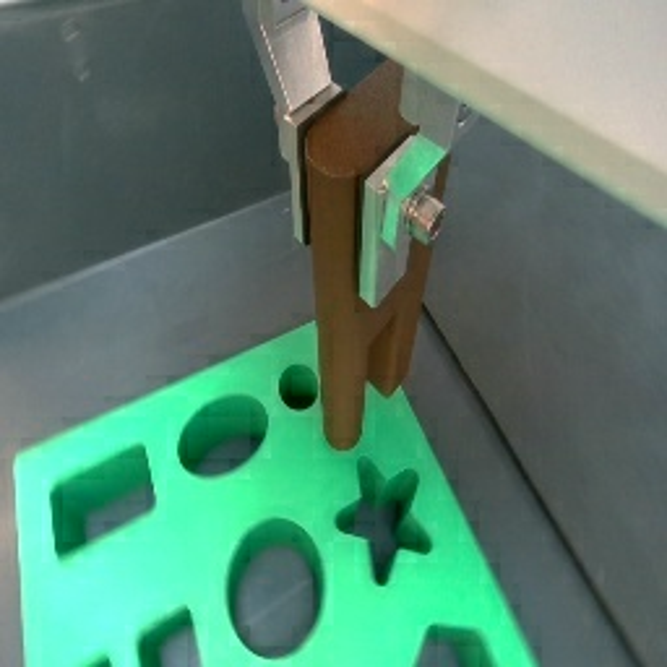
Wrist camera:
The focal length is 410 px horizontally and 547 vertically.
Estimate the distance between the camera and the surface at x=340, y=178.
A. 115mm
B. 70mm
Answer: A.
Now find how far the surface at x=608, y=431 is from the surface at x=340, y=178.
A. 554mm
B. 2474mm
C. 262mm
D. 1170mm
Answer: C.
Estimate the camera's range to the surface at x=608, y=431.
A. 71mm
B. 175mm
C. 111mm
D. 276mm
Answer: D.
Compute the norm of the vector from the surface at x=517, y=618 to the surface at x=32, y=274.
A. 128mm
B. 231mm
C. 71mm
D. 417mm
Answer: D.
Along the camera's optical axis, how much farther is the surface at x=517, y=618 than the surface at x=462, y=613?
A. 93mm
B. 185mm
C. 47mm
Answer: C.
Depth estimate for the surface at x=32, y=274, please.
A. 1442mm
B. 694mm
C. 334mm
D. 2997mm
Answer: C.
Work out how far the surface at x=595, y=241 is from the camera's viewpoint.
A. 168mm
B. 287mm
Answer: B.
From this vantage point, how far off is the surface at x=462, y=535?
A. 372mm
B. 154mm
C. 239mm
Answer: C.
